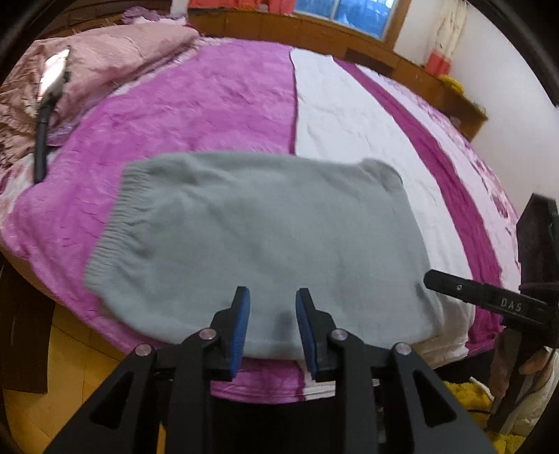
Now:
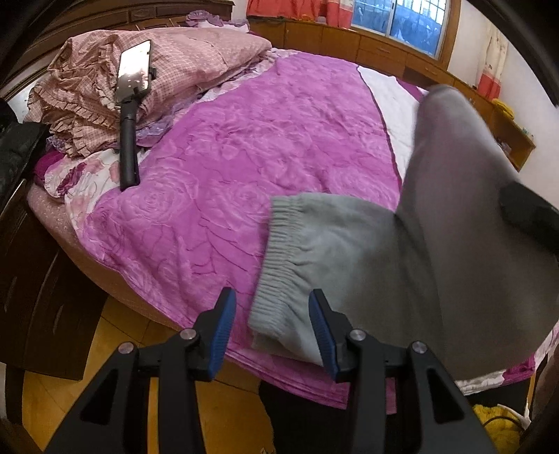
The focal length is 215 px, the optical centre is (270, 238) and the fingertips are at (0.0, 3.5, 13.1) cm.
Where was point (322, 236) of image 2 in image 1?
[169, 196]
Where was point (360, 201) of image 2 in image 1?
[220, 156]
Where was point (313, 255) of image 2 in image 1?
[150, 214]
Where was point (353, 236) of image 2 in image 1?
[201, 193]
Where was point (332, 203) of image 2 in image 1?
[185, 162]
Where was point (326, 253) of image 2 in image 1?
[163, 211]
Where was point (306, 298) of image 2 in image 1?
[138, 258]
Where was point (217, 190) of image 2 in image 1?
[93, 171]
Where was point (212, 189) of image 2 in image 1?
[90, 171]
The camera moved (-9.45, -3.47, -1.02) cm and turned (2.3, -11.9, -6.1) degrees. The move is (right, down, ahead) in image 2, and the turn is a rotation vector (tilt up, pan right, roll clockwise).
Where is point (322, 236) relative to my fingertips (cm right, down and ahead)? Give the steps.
In image 1: (169, 196)
Lens distortion: too large to triangulate
Estimated depth: about 18.6 cm
Right of the camera = (x - centre x) * depth / focal length = (322 - 270) * 18.6 / 215 = 4.5 cm
Down from the camera = (y - centre y) * depth / focal length = (236 - 238) * 18.6 / 215 = -0.2 cm
From the fingertips = (right, down, depth) - fingertips = (4.5, -0.2, 18.6) - (0.0, 3.5, 13.1) = (4.5, -3.7, 5.5) cm
If I closed now, would that point be between the fingertips? no
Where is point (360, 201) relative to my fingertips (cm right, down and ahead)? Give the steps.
In image 1: (220, 156)
Lens distortion: too large to triangulate
Estimated depth: about 20.4 cm
Right of the camera: about 9.2 cm
Down from the camera: about -3.8 cm
From the fingertips = (right, down, depth) - fingertips = (9.2, -3.8, 20.4) - (0.0, 3.5, 13.1) = (9.2, -7.3, 7.3) cm
If I closed now, would that point be between the fingertips? no
